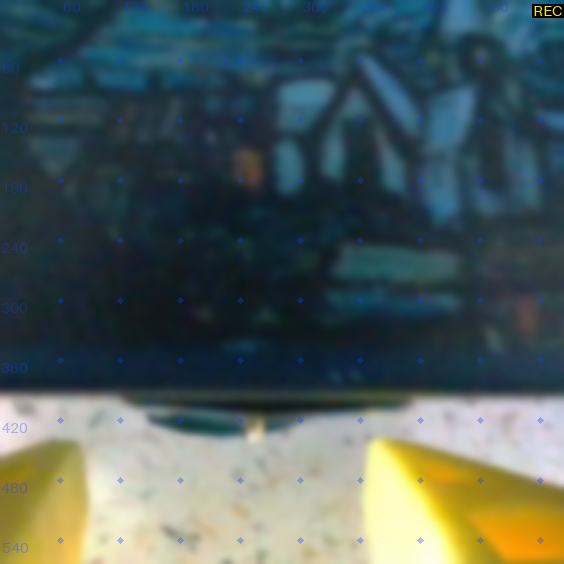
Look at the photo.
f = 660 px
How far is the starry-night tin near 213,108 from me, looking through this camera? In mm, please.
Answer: That's 45 millimeters.
